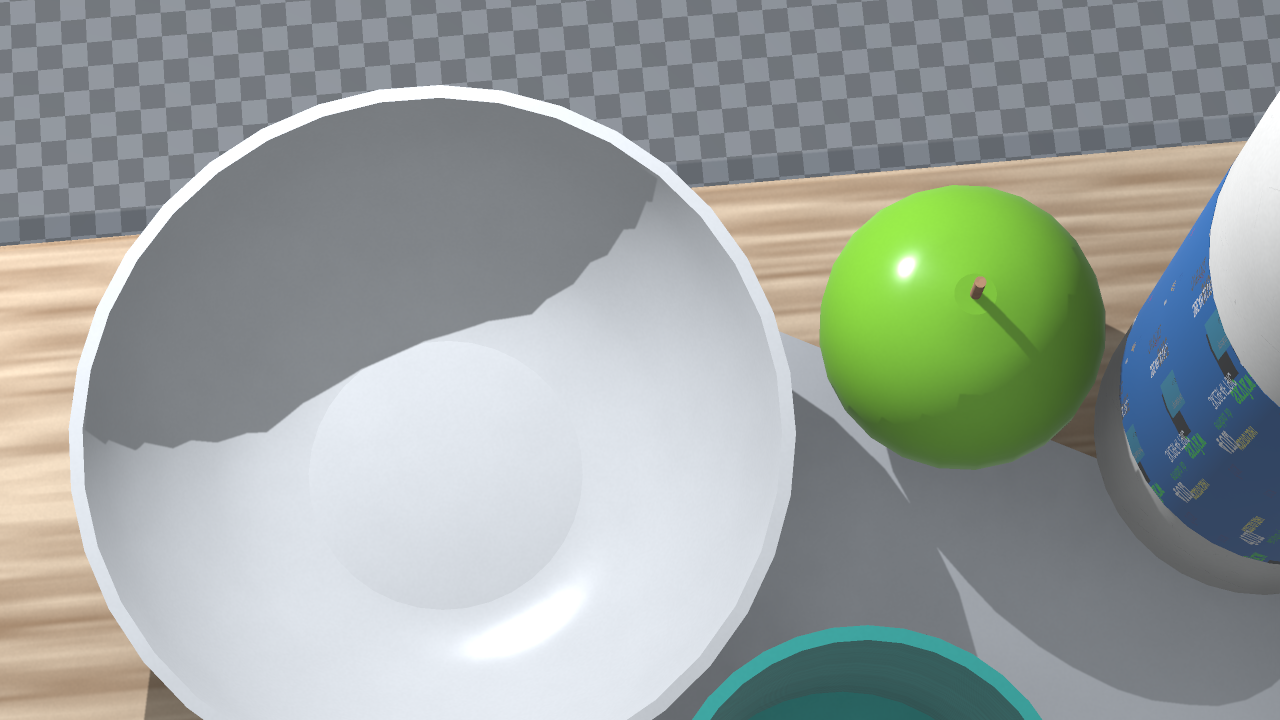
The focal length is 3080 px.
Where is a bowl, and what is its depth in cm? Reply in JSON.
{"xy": [432, 421], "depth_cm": 71.4}
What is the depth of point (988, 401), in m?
0.666
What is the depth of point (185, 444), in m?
0.698
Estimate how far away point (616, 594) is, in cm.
69.8
